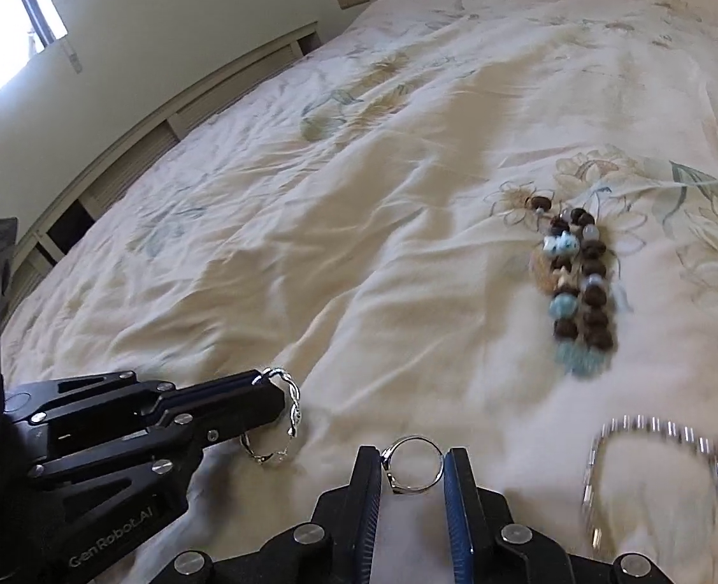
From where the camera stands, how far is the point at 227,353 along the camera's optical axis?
20.0 centimetres

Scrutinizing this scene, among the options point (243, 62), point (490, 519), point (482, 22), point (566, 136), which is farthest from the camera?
point (243, 62)

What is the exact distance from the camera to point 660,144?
0.192 m

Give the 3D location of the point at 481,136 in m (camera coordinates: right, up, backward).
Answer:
(0.084, 0.115, -0.258)

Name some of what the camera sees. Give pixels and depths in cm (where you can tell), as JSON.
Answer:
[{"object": "small silver ring", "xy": [413, 473]}, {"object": "floral bedspread", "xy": [402, 210], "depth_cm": 22.0}]

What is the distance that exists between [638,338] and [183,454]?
0.546 feet

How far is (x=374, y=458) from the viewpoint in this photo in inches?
4.28

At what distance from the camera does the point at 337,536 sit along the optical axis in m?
0.075

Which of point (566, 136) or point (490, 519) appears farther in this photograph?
point (566, 136)

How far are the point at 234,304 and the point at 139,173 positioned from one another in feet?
4.676

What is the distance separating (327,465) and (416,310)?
0.253ft

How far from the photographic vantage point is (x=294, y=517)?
0.127m

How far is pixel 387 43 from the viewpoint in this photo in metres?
0.757

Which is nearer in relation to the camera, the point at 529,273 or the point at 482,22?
the point at 529,273

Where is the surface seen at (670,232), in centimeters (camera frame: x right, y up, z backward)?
(14.0, 3.5, -13.9)

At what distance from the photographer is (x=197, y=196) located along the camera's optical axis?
0.359 metres

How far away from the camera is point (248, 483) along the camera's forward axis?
0.146 metres

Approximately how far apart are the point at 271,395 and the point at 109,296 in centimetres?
24.1
